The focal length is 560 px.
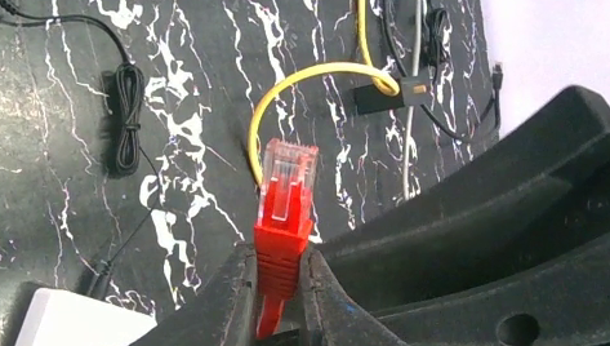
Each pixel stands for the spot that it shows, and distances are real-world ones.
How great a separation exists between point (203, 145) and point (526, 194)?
0.879ft

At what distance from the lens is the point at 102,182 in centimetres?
32.5

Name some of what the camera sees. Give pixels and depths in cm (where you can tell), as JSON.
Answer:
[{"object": "thin orange cable", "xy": [316, 74]}, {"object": "red connector", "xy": [288, 172], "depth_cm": 13.6}]

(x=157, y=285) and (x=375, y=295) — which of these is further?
(x=157, y=285)

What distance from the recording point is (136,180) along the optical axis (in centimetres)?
34.2

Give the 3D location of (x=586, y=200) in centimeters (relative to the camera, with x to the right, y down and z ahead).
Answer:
(7.5, 0.7, 15.0)

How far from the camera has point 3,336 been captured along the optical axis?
0.276 m

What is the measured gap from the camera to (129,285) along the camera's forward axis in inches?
13.08

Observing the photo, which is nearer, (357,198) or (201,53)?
(201,53)

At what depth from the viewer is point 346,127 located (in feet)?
1.652

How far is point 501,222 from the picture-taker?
0.153 m

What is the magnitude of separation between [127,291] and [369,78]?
1.007 ft

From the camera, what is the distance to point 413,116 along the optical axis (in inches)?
23.19

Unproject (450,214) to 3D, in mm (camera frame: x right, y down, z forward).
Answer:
(40, 12, 154)

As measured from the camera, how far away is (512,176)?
0.498 ft

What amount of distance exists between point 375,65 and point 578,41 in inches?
12.87

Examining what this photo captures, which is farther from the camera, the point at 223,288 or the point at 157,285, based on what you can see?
the point at 157,285
